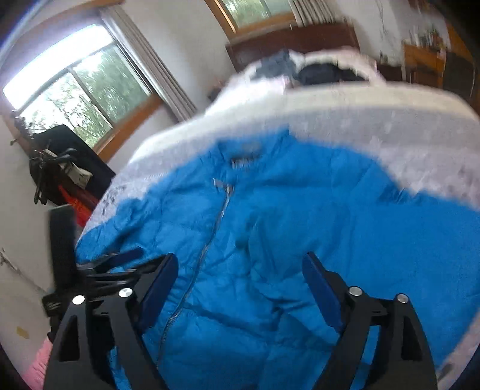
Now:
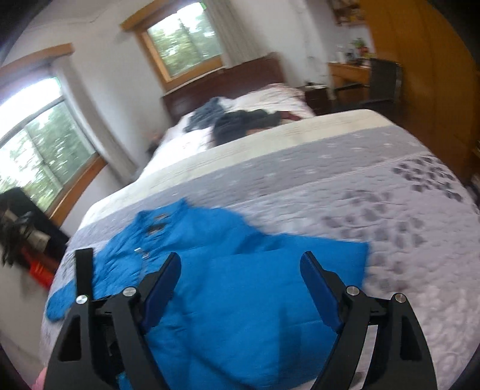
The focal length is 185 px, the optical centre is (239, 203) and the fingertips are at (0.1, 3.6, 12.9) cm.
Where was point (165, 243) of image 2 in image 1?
[263, 177]
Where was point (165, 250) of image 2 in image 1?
[262, 185]
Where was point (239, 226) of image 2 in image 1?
[370, 172]
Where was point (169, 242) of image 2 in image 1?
[269, 175]
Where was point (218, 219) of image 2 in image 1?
[343, 156]
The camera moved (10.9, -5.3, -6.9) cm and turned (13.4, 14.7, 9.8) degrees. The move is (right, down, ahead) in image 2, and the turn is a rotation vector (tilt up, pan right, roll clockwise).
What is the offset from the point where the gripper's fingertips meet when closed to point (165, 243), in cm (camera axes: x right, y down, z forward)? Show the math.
Same point in image 1: (263, 177)
Lens distortion: too large to triangulate
Depth ≈ 34.2 cm
Right of the camera ≈ -14.7 cm
Down from the camera ≈ 7.9 cm
From the fingertips = (right, down, depth) − fingertips = (-14.7, 7.9, 34.2) − (0.1, 3.6, 12.9) = (-14.8, 4.3, 21.3) cm
Between the fingers? no
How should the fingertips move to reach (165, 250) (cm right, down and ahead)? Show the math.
Same point in image 1: (262, 185)
Lens distortion: too large to triangulate
Depth ≈ 33.7 cm
Right of the camera ≈ -14.6 cm
Down from the camera ≈ 9.2 cm
From the fingertips = (right, down, depth) − fingertips = (-14.6, 9.2, 33.7) − (0.1, 3.6, 12.9) = (-14.7, 5.6, 20.8) cm
Between the fingers? no
